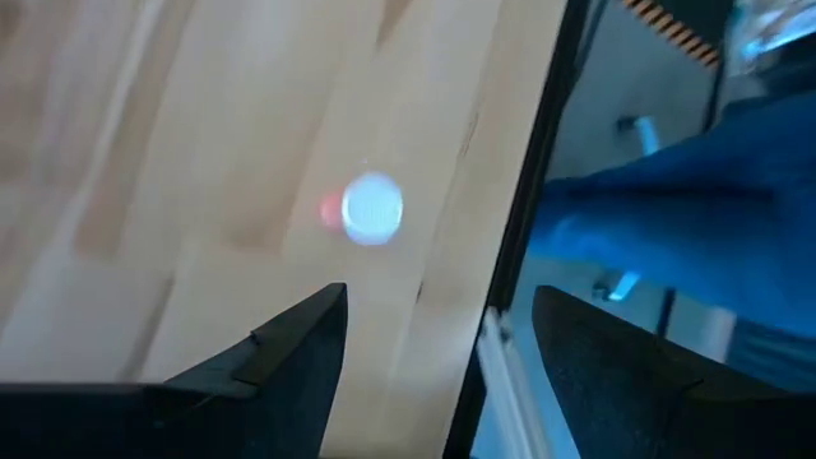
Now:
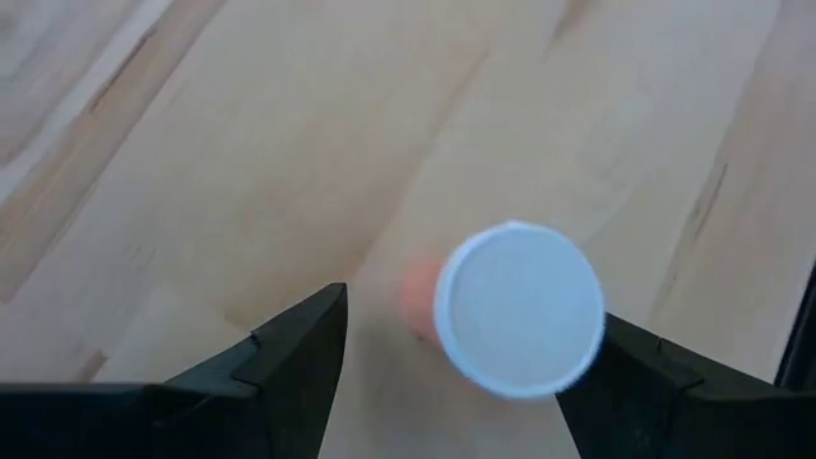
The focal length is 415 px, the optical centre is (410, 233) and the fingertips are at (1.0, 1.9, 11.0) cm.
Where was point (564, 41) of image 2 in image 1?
[387, 39]
